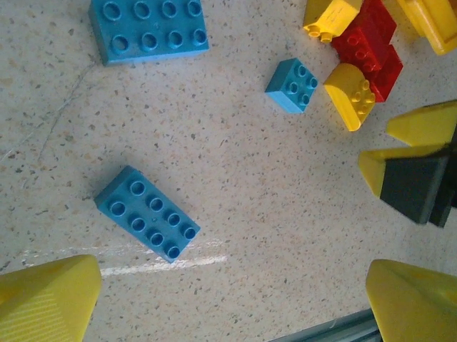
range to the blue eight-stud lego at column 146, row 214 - 174 mm
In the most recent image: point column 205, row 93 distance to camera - 203 mm
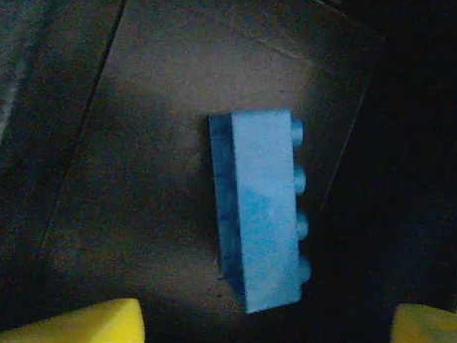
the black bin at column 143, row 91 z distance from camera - 143 mm
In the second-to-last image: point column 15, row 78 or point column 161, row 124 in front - point column 15, row 78
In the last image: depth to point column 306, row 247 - 164 mm
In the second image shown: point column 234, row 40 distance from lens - 147 mm
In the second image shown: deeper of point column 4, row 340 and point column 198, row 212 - point column 198, row 212
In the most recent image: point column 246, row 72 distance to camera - 149 mm
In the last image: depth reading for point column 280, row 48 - 151 mm
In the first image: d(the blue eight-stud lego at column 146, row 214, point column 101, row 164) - 42 mm
